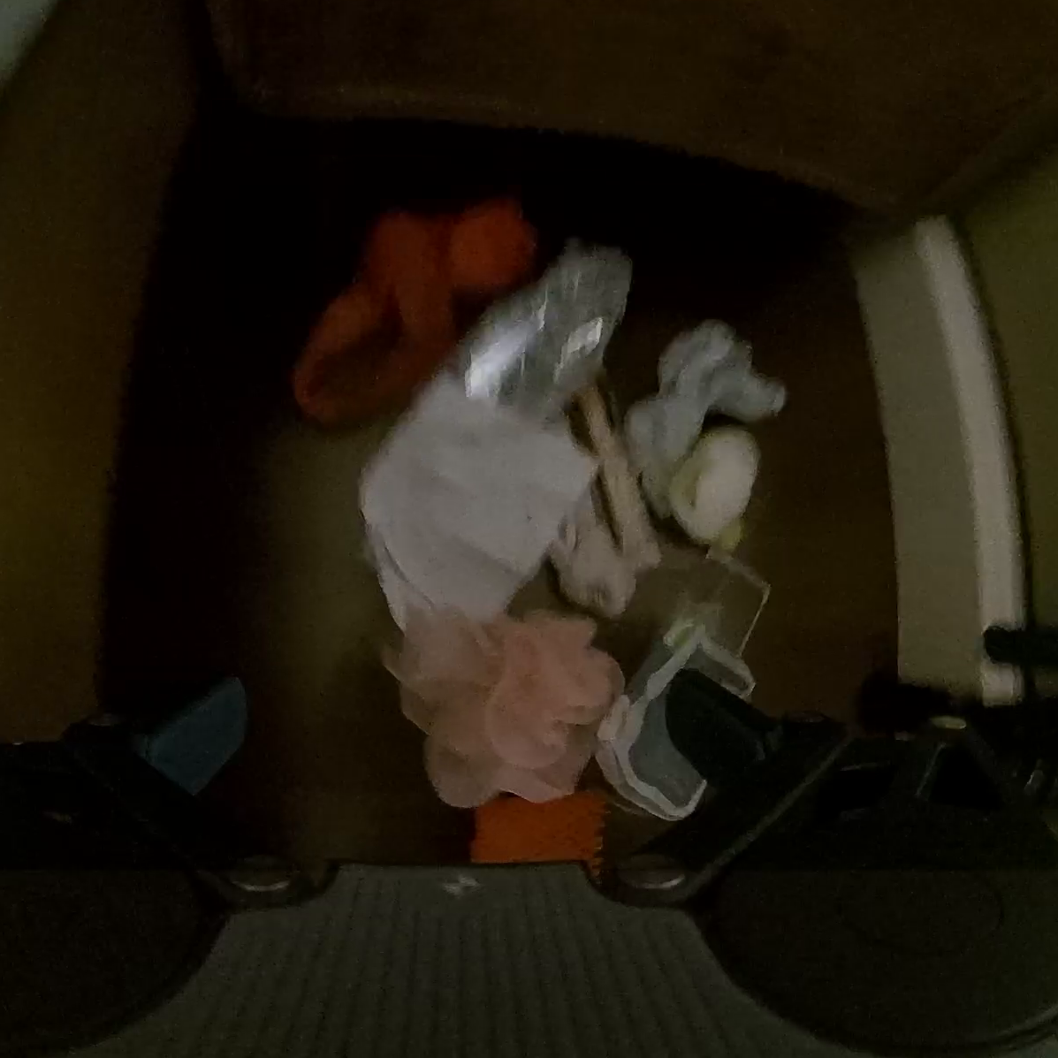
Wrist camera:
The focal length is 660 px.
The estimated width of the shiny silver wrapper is 62 mm.
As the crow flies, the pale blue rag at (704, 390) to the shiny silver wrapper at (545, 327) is 107 mm.
